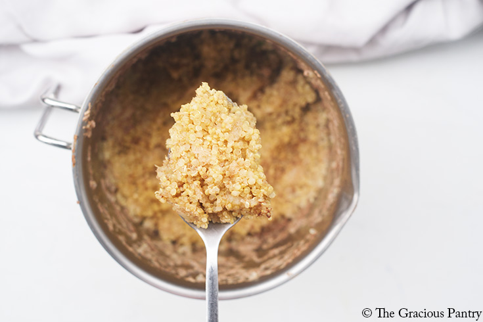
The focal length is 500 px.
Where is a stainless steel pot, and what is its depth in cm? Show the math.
Pixel: (87, 192)
Endpoints: (35, 135), (358, 171)
Apparent span = √((358 - 35)² + (171 - 135)²) = 325 px
Real span ≈ 18.7 cm
Depth = focal length · real span / apparent span = 500 · 18.7 / 325 = 28.8 cm
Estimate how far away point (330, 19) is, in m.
0.324
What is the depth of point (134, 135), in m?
0.333
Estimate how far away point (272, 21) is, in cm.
32.6
